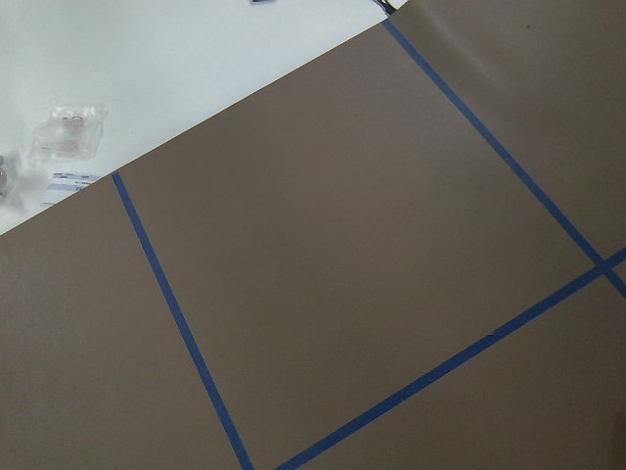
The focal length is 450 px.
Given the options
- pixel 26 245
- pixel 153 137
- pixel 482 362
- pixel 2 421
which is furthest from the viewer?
pixel 153 137

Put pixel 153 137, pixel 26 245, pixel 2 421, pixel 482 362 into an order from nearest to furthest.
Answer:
pixel 482 362
pixel 2 421
pixel 26 245
pixel 153 137

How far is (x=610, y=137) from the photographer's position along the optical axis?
0.503 meters

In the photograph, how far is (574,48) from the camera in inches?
21.56

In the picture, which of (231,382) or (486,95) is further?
(486,95)

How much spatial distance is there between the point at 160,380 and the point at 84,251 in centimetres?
18.7

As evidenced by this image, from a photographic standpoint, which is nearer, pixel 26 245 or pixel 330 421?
pixel 330 421

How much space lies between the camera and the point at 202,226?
533mm

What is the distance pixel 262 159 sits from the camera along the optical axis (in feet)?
1.815

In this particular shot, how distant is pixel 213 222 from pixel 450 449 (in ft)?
1.126

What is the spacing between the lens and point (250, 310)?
490 mm

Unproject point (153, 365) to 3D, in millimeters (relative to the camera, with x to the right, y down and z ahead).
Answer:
(-171, 137, 484)

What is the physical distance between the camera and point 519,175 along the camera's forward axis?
502 mm

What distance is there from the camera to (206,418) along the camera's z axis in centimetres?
45.8

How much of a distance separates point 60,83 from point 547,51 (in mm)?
723

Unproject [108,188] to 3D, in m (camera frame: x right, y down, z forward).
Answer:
(-0.257, -0.061, 0.569)

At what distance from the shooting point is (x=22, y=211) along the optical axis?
669mm

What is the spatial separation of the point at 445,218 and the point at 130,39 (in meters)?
0.598

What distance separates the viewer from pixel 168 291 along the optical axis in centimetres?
51.1

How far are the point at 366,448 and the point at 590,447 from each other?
0.659 feet

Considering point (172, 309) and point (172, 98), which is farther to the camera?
point (172, 98)

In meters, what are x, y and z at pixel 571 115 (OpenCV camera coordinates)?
(0.296, -0.139, 0.518)

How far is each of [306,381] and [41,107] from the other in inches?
24.37
